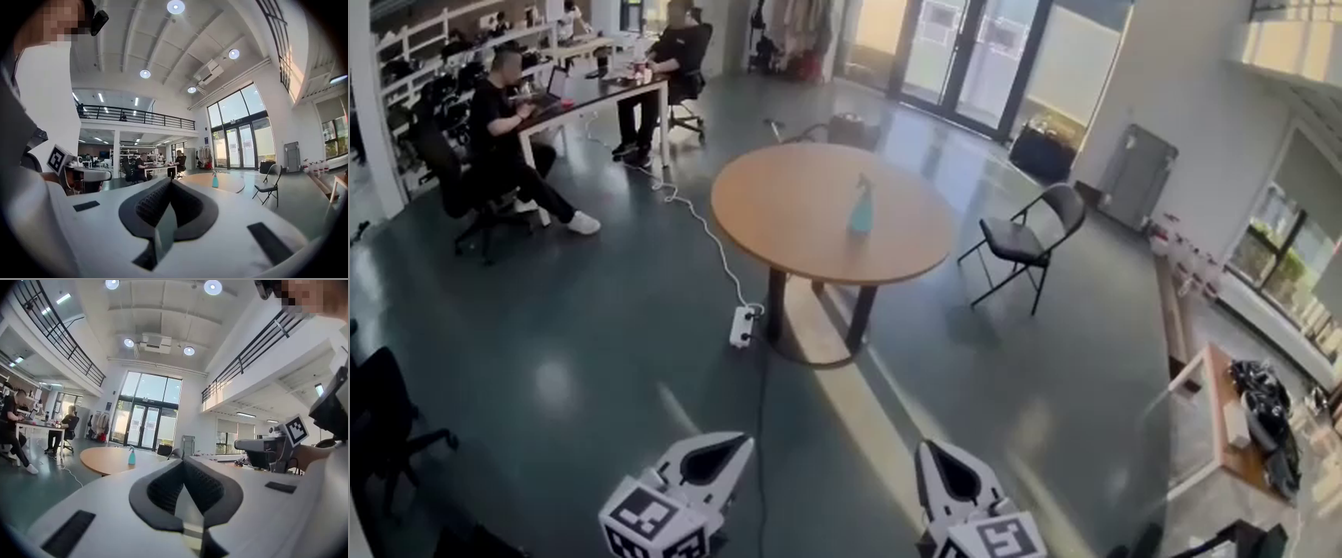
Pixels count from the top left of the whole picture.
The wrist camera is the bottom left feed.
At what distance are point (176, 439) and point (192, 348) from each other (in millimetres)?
4157

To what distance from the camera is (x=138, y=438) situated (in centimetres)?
457.2

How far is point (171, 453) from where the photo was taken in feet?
7.242

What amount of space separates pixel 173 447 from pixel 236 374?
3.872 metres

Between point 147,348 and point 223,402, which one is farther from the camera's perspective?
point 147,348

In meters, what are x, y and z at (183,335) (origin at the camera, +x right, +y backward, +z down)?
(0.354, -3.475, -3.993)

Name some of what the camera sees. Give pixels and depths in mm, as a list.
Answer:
- table (102, 462): 747 mm
- bottle (131, 455): 960 mm

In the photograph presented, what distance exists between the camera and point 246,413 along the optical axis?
127.66 inches

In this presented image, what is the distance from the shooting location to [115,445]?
13.144 ft

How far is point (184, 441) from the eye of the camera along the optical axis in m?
4.355

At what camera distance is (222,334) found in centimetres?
268.2

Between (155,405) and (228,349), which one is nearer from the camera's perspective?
(228,349)

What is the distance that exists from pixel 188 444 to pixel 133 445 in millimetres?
2724

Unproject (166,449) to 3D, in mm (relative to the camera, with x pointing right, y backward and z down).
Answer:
(-354, -4117, 1373)

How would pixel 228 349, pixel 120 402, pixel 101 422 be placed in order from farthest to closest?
pixel 120 402 → pixel 101 422 → pixel 228 349

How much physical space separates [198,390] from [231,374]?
2.432 m

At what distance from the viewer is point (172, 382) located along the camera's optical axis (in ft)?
16.583

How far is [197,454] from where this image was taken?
439.5 cm
